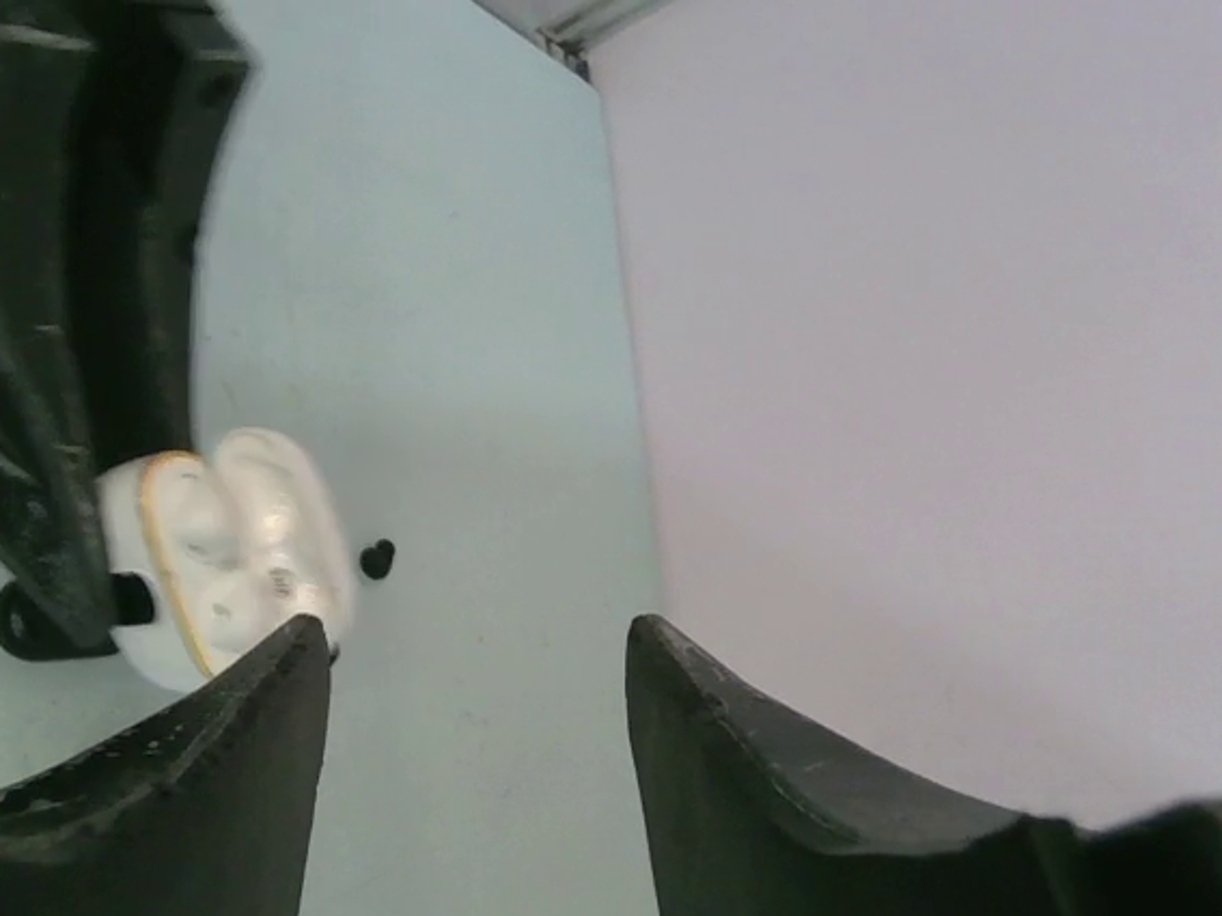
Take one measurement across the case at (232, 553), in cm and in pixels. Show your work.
True span ≈ 4.3 cm
Endpoints: (140, 577), (341, 527)
Apparent span = √((341 - 140)² + (577 - 527)²) = 207 px
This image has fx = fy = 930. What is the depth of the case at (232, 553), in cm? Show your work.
Distance = focal length × true span / apparent span = 930 × 4.3 / 207 = 19.3 cm
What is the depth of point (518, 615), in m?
0.67
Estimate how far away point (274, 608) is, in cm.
20.4
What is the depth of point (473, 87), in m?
0.74
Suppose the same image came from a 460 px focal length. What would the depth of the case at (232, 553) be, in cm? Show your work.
Distance = focal length × true span / apparent span = 460 × 4.3 / 207 = 9.6 cm
